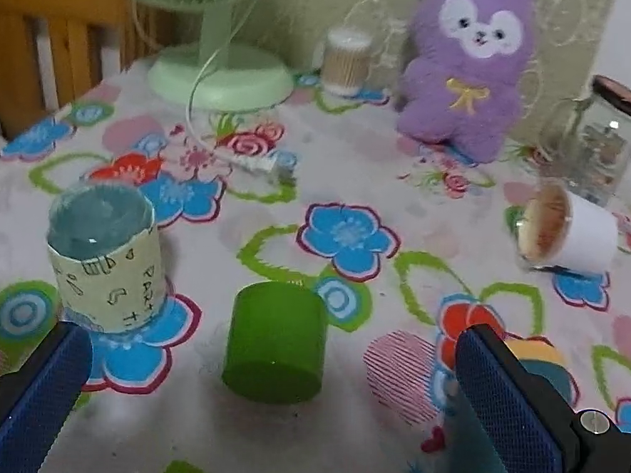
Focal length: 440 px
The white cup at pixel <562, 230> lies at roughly 28.8 cm from the camera.
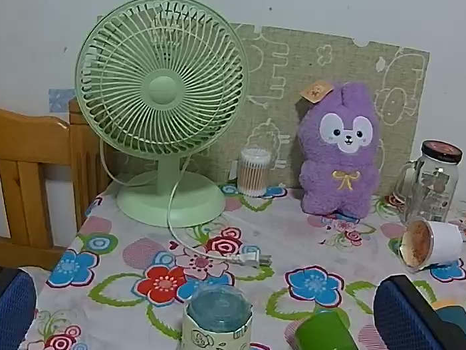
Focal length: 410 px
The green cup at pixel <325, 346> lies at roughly 33.2 cm from the camera.
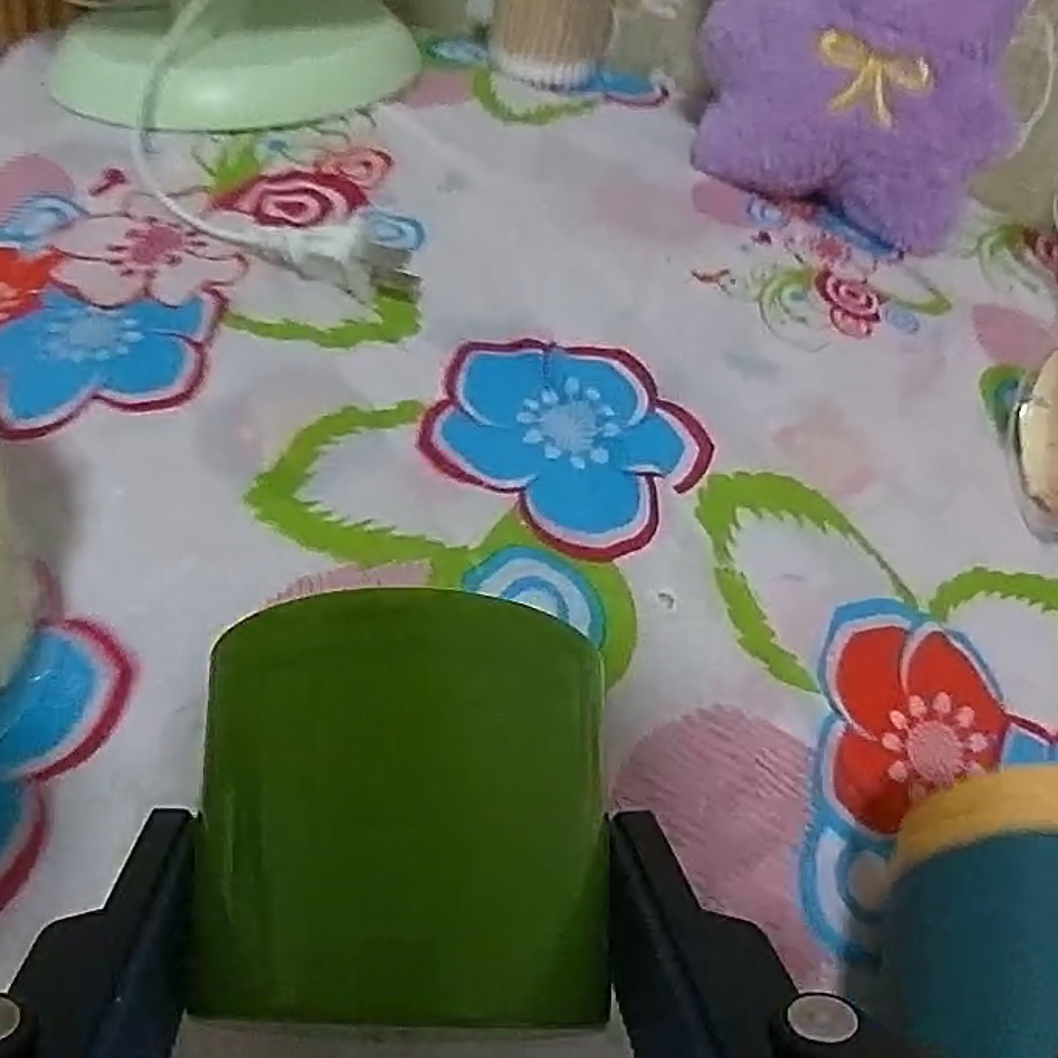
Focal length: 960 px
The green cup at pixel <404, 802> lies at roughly 9.5 cm from the camera.
